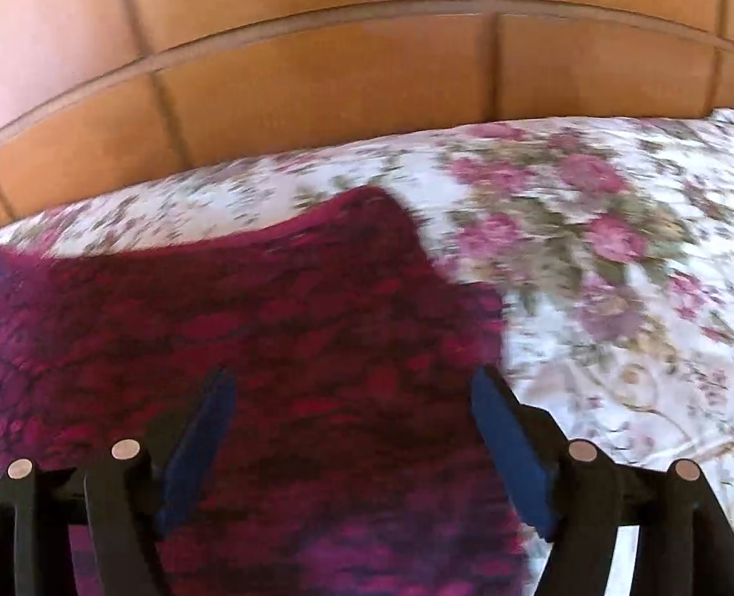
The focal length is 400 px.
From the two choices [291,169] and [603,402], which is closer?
[603,402]

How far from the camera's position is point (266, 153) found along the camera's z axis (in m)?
0.439

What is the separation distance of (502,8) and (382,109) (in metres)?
0.184

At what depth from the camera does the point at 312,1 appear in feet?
1.022

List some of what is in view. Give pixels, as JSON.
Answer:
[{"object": "bedspread", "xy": [707, 290]}, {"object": "garment", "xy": [221, 329]}]

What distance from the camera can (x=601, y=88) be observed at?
0.398 metres

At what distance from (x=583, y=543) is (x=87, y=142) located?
558mm

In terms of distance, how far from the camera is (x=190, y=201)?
344 mm

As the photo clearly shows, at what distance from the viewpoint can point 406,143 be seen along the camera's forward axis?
0.385 metres

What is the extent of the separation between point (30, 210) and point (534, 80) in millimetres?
721

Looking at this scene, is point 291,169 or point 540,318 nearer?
point 540,318

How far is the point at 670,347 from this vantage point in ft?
0.684

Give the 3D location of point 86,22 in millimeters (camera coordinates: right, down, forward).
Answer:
(-302, -293, 271)

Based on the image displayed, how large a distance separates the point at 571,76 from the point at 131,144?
547 mm

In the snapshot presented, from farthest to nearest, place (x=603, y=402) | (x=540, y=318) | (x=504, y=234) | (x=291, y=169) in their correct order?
(x=291, y=169)
(x=504, y=234)
(x=540, y=318)
(x=603, y=402)

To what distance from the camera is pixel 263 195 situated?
1.085ft

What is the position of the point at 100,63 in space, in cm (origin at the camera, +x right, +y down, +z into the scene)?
(-29.6, -25.7, 31.3)

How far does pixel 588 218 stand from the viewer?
296mm
